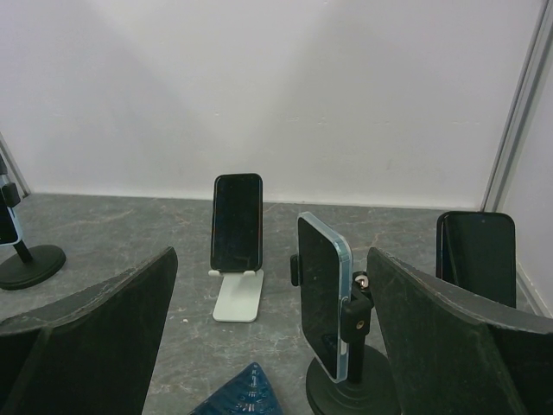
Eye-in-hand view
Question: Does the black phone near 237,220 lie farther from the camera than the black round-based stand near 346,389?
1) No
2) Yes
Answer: 2

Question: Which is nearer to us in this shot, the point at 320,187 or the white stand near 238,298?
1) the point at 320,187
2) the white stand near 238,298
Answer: 2

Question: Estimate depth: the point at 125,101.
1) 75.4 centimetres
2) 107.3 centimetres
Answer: 1

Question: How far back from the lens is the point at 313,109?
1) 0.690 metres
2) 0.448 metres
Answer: 1

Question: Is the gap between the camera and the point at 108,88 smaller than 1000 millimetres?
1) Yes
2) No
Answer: 1

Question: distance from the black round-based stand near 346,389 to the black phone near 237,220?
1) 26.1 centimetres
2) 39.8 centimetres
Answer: 1

